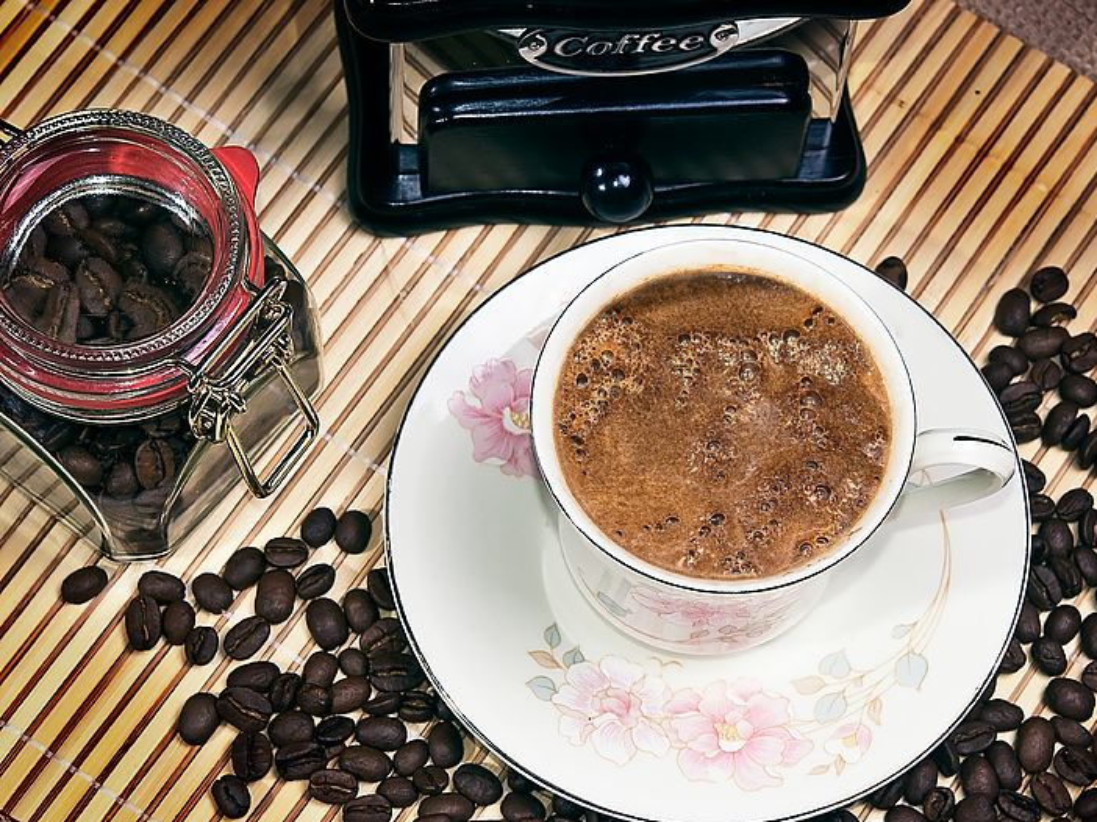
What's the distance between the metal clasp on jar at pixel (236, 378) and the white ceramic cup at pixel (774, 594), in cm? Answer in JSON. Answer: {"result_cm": 12.3}
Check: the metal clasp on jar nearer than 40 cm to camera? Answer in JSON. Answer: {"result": false}
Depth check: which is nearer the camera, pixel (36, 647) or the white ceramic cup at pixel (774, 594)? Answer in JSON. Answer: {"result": "white ceramic cup at pixel (774, 594)"}
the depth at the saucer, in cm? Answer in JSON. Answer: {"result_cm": 55.4}
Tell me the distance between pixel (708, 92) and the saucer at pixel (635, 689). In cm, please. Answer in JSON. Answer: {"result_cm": 13.5}
